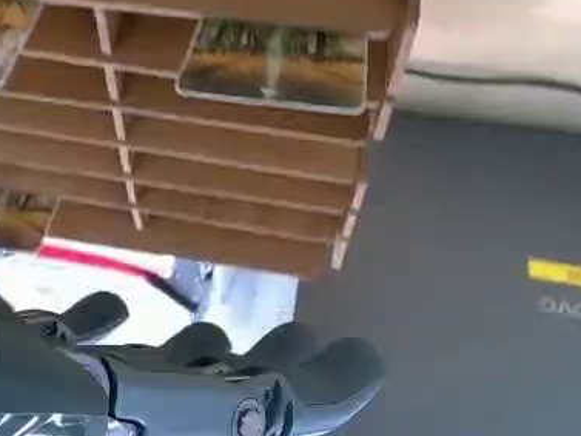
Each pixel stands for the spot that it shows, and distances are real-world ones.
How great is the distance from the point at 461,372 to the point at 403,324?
0.141 feet

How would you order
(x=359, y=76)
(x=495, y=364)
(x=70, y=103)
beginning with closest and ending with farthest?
(x=359, y=76) < (x=70, y=103) < (x=495, y=364)

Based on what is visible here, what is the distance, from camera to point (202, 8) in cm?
21.3

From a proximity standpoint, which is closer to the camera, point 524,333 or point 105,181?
point 105,181

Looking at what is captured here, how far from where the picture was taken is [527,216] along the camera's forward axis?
1.547 ft

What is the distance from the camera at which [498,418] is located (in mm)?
415

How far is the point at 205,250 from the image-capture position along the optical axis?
347 mm

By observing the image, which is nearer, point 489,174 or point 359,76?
point 359,76

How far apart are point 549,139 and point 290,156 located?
28.7 cm

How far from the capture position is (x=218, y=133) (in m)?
0.281

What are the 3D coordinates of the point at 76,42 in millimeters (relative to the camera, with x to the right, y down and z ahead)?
(-80, -66, 238)

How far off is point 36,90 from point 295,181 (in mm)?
120

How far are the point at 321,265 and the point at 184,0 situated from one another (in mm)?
174

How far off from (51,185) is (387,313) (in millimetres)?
225

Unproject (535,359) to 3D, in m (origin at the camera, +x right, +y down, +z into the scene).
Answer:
(0.145, 0.084, 0.431)

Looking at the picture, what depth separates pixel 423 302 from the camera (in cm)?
44.1

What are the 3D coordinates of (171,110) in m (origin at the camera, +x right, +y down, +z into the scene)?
(-0.047, -0.043, 0.258)

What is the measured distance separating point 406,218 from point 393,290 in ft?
0.174

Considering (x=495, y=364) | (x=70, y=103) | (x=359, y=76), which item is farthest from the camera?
(x=495, y=364)

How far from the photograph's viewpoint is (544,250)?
461 mm

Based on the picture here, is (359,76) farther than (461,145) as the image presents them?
No

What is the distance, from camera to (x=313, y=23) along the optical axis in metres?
0.211

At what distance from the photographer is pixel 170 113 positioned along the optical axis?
258mm
